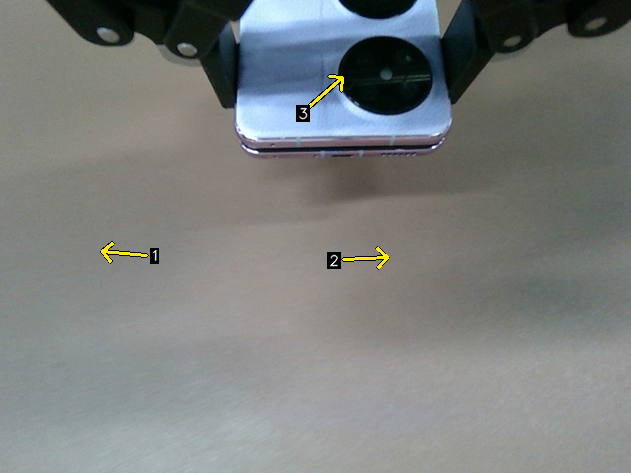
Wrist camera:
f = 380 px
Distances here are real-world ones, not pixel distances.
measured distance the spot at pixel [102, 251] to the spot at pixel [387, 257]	153 millimeters
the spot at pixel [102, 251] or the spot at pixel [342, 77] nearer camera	The spot at pixel [342, 77]
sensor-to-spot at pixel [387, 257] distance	190 millimeters
